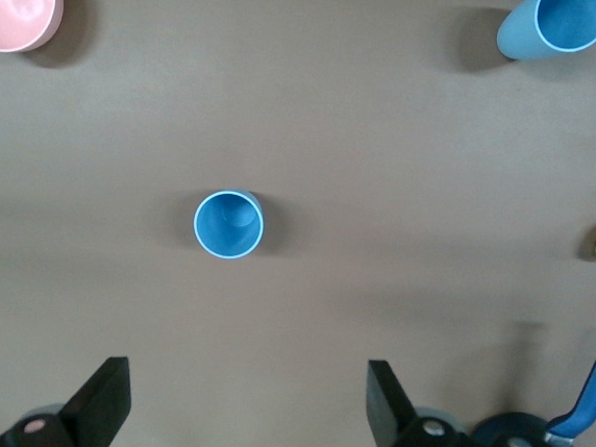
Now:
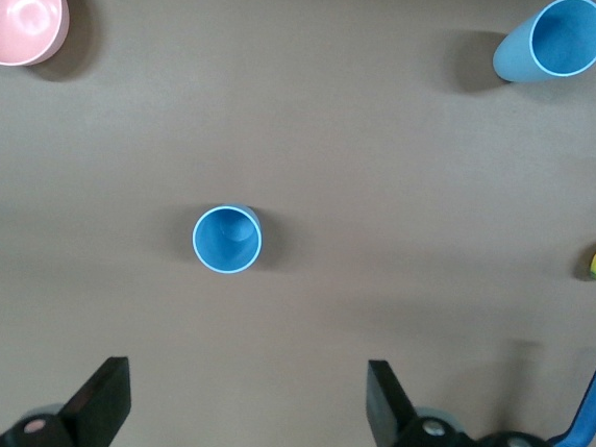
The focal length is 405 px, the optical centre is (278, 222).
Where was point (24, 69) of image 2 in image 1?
[19, 55]
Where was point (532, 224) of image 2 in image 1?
[537, 205]
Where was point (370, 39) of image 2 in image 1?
[370, 18]
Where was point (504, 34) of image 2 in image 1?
[509, 10]
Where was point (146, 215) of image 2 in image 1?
[147, 202]
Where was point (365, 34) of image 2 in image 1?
[365, 13]
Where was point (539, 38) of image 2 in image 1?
[544, 12]
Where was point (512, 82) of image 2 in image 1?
[516, 60]
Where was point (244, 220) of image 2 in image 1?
[245, 205]
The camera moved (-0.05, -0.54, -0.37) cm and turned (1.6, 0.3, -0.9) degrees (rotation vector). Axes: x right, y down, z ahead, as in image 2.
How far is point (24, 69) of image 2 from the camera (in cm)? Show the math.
Same point in image 1: (19, 55)
Lens distortion: small
With the camera's turn undone = (19, 55) rotated by (-1.6, -0.3, 0.9) degrees = (21, 64)
Parallax in y = 64 − 69 = -5 px, too small to triangulate
Depth by eye ≈ 53.5 cm
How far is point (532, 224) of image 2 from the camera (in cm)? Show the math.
Same point in image 1: (537, 205)
Lens distortion: small
With the camera's turn undone = (537, 205) rotated by (-1.6, -0.3, 0.9) degrees = (534, 220)
Parallax in y = 220 − 224 = -4 px, too small to triangulate
Depth by eye ≈ 55.5 cm
